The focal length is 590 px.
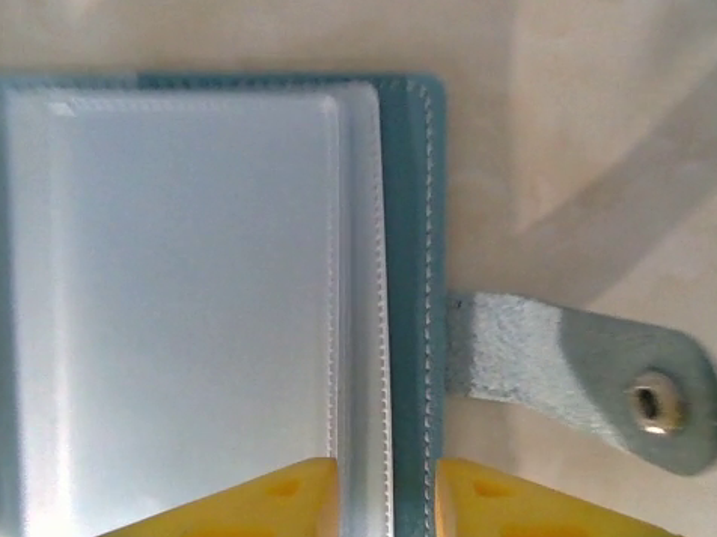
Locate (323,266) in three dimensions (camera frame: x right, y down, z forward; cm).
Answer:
(-0.6, 0.0, 11.1)

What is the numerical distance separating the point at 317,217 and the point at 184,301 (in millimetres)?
29

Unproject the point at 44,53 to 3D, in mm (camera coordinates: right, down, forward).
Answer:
(-61, -42, 117)

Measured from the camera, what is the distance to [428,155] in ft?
0.37

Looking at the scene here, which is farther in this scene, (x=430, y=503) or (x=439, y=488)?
(x=430, y=503)

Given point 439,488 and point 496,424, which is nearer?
point 439,488

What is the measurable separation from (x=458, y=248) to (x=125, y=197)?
0.210ft

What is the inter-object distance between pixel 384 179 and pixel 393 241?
1.2 centimetres

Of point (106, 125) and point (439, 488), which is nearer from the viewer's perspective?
point (439, 488)

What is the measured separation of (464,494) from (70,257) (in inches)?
3.23

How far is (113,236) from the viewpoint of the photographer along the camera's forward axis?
0.11 metres

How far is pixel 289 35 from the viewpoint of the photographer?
11.6 centimetres

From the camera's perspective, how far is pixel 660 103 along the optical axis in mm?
115

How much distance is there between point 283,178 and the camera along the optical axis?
4.32 inches

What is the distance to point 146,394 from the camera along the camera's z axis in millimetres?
113

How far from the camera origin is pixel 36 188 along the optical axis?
112 millimetres

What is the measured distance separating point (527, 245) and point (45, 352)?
0.312 ft

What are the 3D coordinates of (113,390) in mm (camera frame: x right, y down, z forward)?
(-46, 23, 114)

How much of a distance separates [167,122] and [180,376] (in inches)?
1.86

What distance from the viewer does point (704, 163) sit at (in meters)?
0.12

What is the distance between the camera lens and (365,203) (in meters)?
0.11
